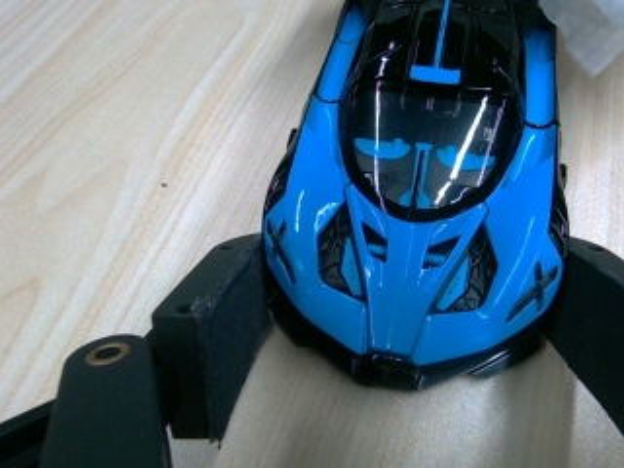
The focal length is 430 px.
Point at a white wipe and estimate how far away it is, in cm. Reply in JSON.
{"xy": [599, 24], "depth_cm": 10.8}
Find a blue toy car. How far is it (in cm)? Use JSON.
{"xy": [416, 211], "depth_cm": 8.5}
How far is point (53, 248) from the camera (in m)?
0.12
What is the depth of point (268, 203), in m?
0.09
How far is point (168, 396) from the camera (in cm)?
6.2
